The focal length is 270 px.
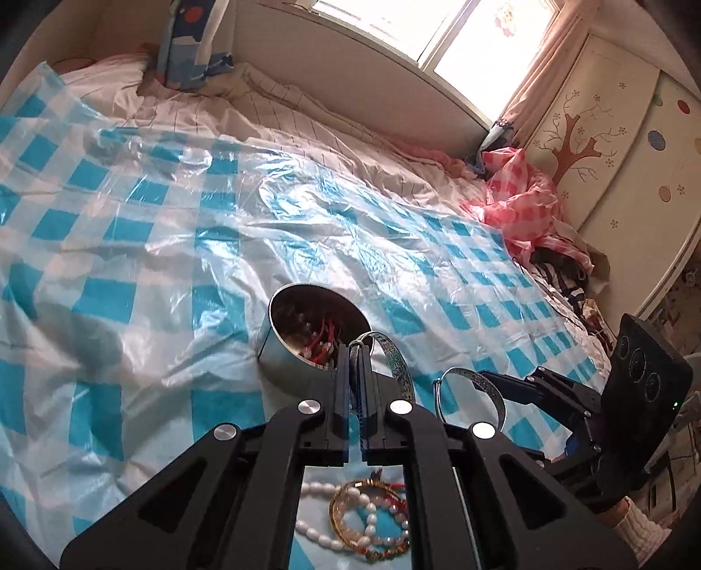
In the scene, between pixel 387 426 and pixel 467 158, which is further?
pixel 467 158

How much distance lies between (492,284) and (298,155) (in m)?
0.519

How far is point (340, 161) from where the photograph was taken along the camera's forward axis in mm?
647

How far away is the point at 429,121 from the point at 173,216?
46.38 inches

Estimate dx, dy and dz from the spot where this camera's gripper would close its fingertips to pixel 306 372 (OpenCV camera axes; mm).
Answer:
(-31, 30, 64)

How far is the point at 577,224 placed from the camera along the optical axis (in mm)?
1063

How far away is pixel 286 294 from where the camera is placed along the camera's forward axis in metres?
0.238

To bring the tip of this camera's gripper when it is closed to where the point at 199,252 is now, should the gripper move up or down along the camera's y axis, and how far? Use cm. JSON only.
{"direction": "up", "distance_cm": 7.0}

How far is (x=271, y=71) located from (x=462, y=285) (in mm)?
917

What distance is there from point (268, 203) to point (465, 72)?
1.350 metres

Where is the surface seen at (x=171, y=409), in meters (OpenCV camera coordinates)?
(-0.120, 0.085, 0.141)

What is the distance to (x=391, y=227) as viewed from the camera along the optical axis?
507 millimetres

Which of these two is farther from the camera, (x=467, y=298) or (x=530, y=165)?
(x=530, y=165)

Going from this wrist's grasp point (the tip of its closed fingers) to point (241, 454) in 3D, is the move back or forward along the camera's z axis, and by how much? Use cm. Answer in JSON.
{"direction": "back", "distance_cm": 7.1}

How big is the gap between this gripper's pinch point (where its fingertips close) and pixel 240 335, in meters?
0.130

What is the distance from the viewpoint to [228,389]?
0.581 ft

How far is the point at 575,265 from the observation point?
0.904 metres

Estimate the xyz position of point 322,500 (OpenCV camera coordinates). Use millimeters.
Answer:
(-18, 157, 151)

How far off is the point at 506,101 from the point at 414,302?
1482 millimetres

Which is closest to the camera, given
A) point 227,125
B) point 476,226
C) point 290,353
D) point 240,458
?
point 240,458

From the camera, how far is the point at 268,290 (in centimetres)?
27.8

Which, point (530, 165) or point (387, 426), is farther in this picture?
point (530, 165)

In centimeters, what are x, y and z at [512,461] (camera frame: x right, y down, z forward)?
(4.3, 4.6, 4.9)

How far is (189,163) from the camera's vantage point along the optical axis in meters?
0.371

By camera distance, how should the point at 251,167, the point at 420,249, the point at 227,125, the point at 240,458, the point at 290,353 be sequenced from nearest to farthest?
1. the point at 240,458
2. the point at 290,353
3. the point at 251,167
4. the point at 420,249
5. the point at 227,125

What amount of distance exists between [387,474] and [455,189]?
43.01 inches

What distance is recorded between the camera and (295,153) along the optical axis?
52.8 centimetres
